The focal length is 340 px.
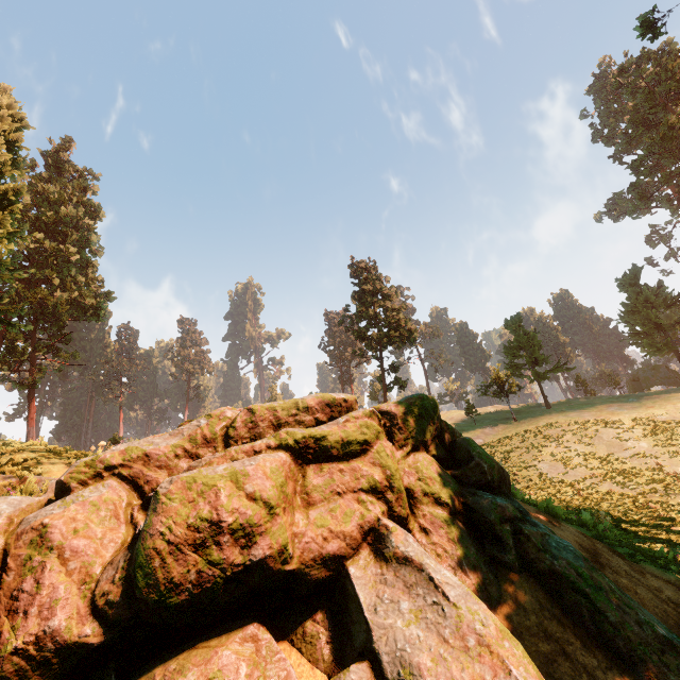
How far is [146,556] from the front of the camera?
4.20 metres

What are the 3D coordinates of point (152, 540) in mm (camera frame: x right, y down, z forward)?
(-2351, 2510, 4262)

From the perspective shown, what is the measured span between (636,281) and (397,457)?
182 feet

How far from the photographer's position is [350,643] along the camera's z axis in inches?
179

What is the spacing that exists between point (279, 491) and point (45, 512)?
11.5ft

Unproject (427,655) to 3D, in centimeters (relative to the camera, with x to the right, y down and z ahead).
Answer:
(101, 362, 391)

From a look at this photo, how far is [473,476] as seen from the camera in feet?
25.0

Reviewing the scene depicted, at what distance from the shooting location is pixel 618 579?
6543 millimetres

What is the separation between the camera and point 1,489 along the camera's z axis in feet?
21.6

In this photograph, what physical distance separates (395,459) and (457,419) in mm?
49363

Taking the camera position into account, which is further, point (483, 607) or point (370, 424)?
point (370, 424)

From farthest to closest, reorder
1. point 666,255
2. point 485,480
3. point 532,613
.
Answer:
point 666,255, point 485,480, point 532,613

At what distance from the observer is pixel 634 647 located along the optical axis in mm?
4863

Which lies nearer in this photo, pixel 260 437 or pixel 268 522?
pixel 268 522

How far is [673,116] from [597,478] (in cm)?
4663

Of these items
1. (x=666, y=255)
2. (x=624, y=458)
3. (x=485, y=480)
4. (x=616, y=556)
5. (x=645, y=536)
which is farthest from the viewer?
(x=666, y=255)

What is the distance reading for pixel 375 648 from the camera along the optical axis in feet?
13.5

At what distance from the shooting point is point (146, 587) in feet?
13.4

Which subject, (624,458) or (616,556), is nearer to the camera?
(616,556)

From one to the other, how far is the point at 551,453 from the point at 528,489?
6541mm

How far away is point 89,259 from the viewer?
131 feet

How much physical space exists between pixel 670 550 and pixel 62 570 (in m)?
15.0

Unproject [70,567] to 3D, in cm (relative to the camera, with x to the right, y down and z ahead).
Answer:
(-360, 304, 454)
